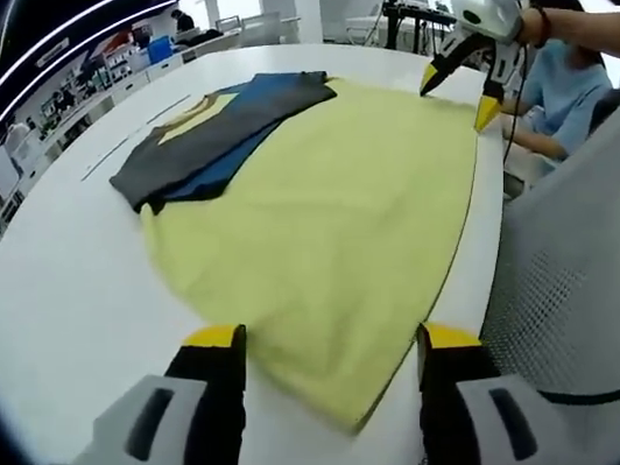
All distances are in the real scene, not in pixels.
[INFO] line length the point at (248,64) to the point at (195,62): 49.8 centimeters
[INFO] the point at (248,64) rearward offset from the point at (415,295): 38.7 centimeters
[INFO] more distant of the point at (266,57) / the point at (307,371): The point at (266,57)
